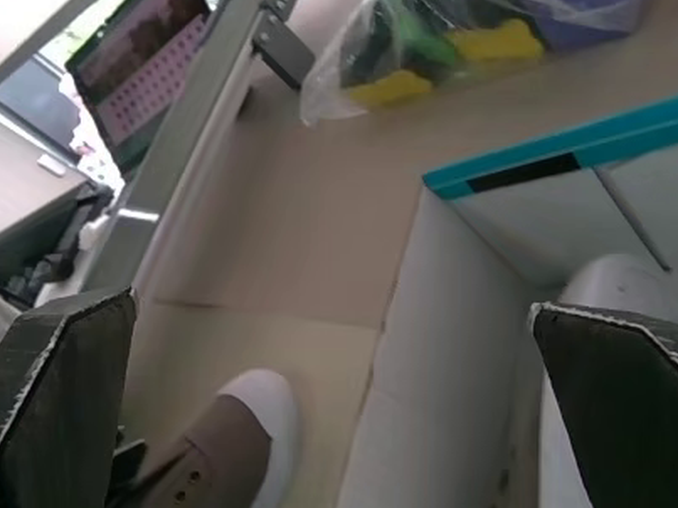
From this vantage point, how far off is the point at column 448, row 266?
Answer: 29.5cm.
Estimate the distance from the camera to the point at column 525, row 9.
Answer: 40.8cm.
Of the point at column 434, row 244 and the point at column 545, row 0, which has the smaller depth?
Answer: The point at column 434, row 244.
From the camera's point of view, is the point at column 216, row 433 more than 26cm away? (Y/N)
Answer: Y.
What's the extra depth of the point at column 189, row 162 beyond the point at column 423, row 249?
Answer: 26.3cm.
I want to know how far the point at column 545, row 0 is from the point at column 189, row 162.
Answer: 29.5cm.
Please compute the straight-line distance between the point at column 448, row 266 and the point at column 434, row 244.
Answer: 1.2cm.
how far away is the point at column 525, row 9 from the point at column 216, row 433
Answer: 30.4cm.
